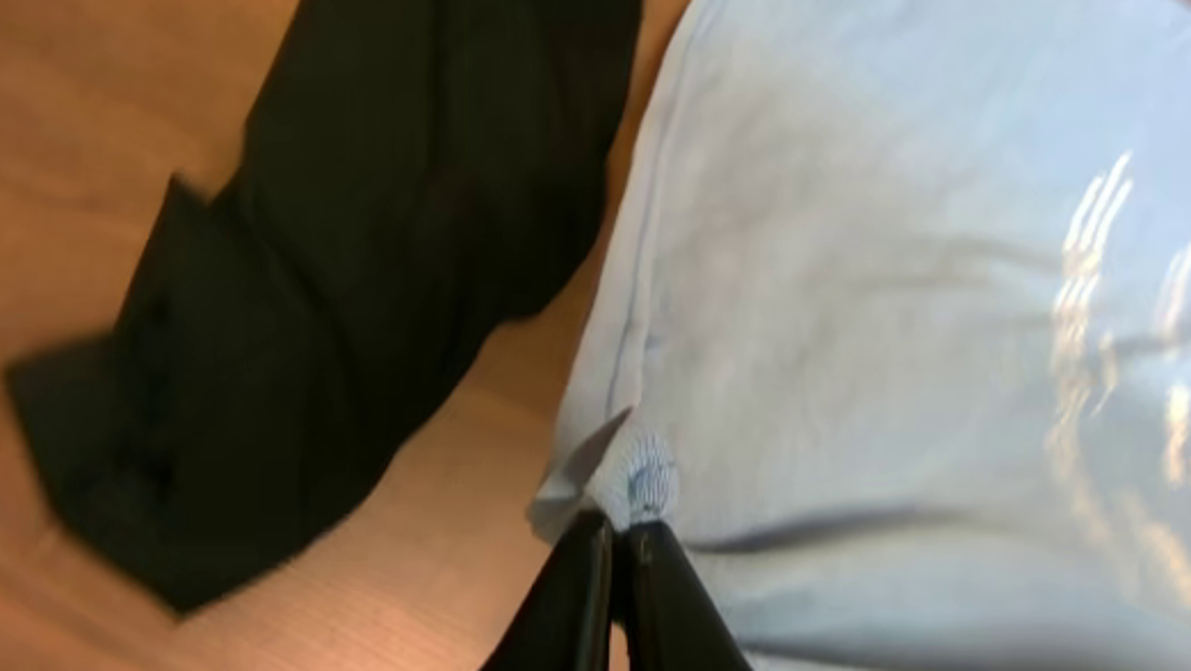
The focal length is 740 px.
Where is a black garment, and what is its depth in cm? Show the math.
Pixel: (398, 229)
Opposite edges: (248, 121), (526, 313)
Apparent size = √((526 - 248)² + (313 - 121)²) = 338 px
True size ≈ 16.5 cm
Distance from the camera = focal length · true size / apparent size = 740 · 16.5 / 338 = 36.1 cm
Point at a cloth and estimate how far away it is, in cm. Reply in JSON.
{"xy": [966, 354], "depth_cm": 40.1}
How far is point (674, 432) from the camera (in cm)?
38.5
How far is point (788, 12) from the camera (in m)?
0.411
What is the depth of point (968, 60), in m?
0.417
